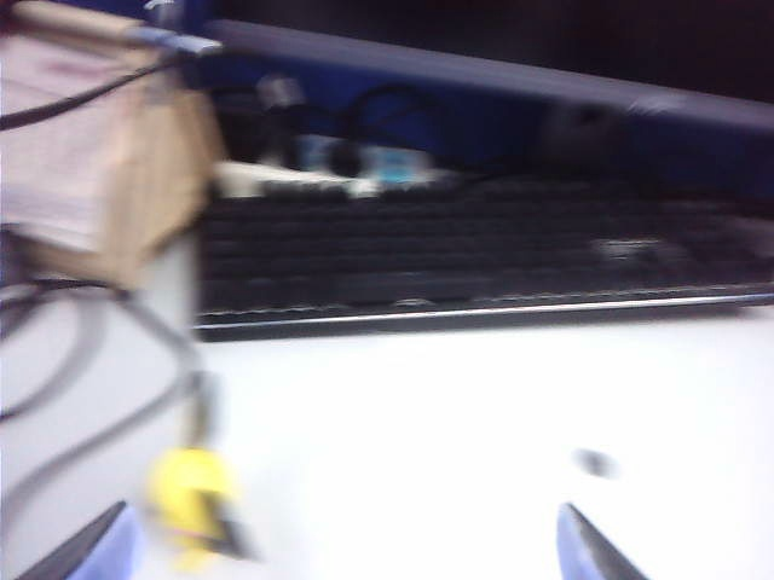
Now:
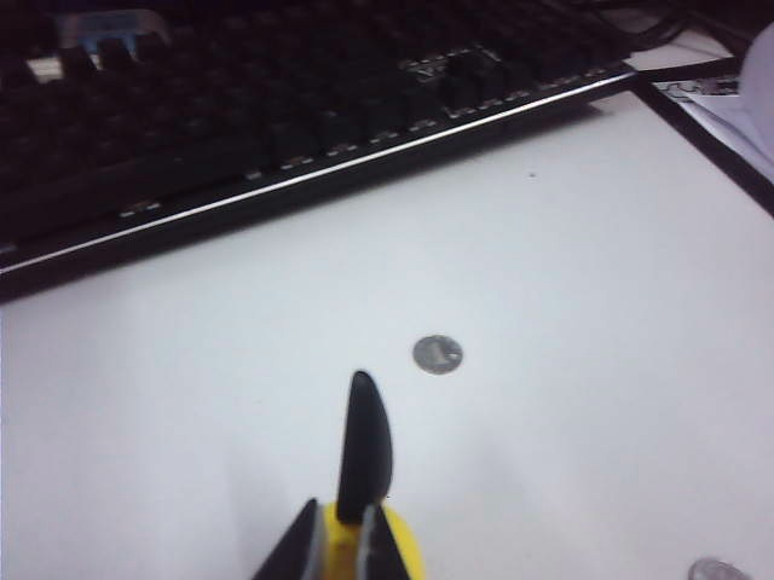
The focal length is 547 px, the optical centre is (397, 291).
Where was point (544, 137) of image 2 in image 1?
[711, 323]
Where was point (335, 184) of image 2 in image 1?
[539, 317]
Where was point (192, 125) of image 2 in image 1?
[458, 255]
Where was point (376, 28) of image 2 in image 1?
[594, 210]
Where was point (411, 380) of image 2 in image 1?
[572, 476]
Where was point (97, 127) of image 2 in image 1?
[399, 242]
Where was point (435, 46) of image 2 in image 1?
[640, 234]
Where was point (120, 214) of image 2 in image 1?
[402, 302]
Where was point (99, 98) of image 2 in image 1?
[402, 222]
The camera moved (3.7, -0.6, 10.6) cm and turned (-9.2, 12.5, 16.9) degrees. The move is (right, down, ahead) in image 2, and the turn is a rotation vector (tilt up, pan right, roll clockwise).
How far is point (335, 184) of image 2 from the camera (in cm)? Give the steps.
Match in image 1: (539, 317)
Lens distortion: small
Corrected for the turn = (539, 317) rotated by (9.2, -12.5, -16.9) degrees = (407, 206)
Parallax in x = 407 - 335 = 72 px
Pixels from centre = 407 - 397 = 10 px
Depth = (focal length × move right - pixels from centre × move ahead) / parallax = (547 × 3.7 - 10 × 10.6) / 72 = (2023.9 - 106) / 72 = 1917.9 / 72 = 26.6 cm
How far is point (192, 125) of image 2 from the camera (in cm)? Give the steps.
Match in image 1: (458, 255)
Lens distortion: small
Corrected for the turn = (458, 255) rotated by (9.2, -12.5, -16.9) degrees = (313, 167)
Parallax in x = 313 - 192 = 121 px
Pixels from centre = 313 - 397 = -84 px
Depth = (focal length × move right - pixels from centre × move ahead) / parallax = (547 × 3.7 - (-84) × 10.6) / 121 = (2023.9 - (-890.4)) / 121 = 2914.3 / 121 = 24.1 cm
